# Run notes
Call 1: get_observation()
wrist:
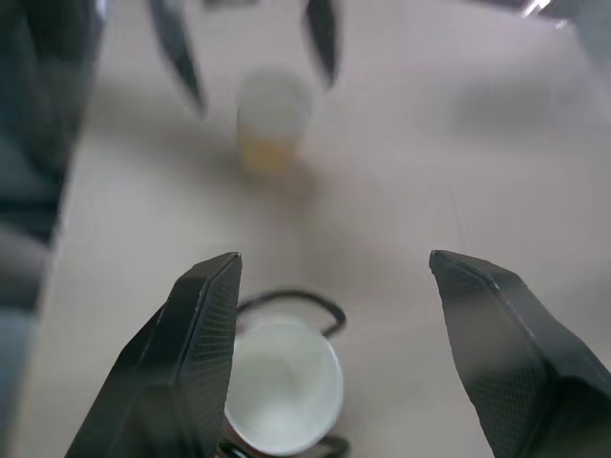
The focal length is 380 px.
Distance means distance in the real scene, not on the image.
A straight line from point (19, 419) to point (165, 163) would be 0.25 m long.
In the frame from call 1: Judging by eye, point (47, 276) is 0.31 m from the camera.
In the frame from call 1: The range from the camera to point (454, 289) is 0.09 m.
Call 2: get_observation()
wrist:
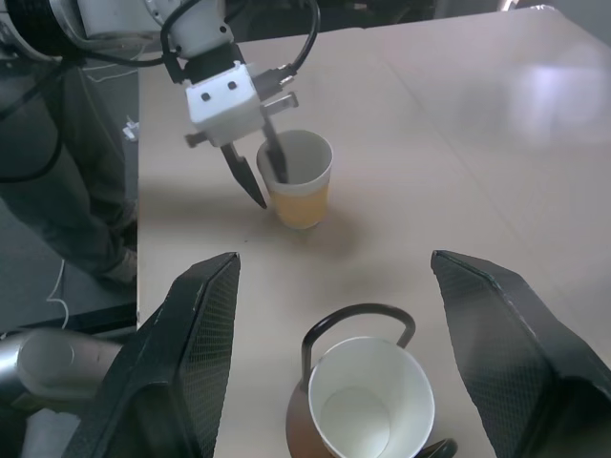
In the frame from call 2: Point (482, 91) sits 0.57 m from the camera.
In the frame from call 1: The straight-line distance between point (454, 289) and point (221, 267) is 0.05 m.
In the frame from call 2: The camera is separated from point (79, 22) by 0.28 m.
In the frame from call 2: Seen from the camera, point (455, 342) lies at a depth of 0.09 m.
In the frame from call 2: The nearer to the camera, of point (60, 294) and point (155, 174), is point (155, 174).
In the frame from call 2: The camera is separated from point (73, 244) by 0.89 m.
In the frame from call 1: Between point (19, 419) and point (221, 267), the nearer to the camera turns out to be point (221, 267).
